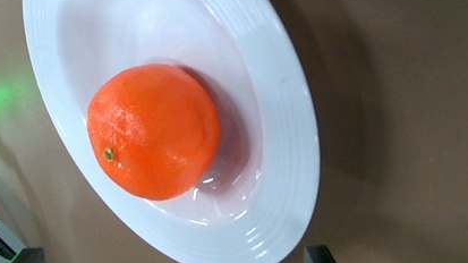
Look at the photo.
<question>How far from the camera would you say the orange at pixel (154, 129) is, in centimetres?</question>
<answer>Somewhere near 21.7 centimetres.</answer>
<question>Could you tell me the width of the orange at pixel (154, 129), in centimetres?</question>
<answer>About 7.1 centimetres across.</answer>
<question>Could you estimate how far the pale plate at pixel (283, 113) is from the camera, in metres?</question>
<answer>Maybe 0.180 metres.</answer>
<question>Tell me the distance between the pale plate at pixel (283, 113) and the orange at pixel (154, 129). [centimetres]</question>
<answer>Around 6.9 centimetres.</answer>
